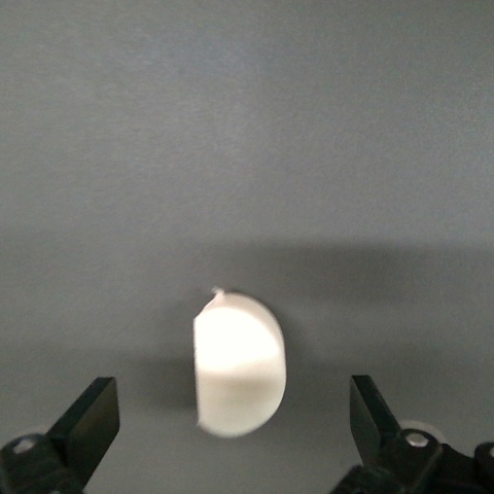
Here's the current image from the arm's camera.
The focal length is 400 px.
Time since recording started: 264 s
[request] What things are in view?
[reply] A white rounded object, black gripper fingers, a grey surface
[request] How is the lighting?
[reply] The lighting is uneven, with a bright patch on the white object and soft shadows across the grey surface.
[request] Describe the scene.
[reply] A smooth white object with one straight side and one rounded side rests on a plain grey surface. Two black gripper fingers reach in from the lower corners, and soft shadows fall across the surface.
[request] In the direction the gripper is pointing, how far off is the point seen at (237, 371)? Report lengths in cm. Tell me briefly.
[reply] Around 2.1 cm forward.
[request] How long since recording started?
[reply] It has been 264 seconds since recording started.
